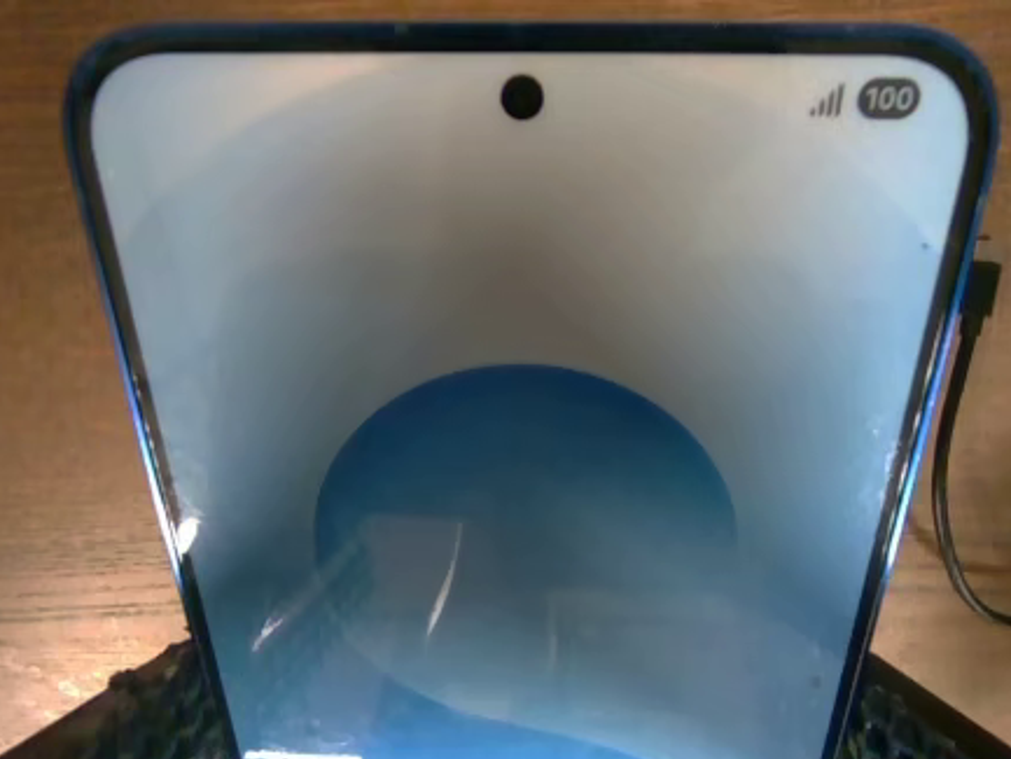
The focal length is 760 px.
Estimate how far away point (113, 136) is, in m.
0.063
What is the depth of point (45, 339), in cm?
26.7
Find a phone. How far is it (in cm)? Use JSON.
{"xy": [531, 269], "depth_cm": 6.6}
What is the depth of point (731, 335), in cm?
6.8
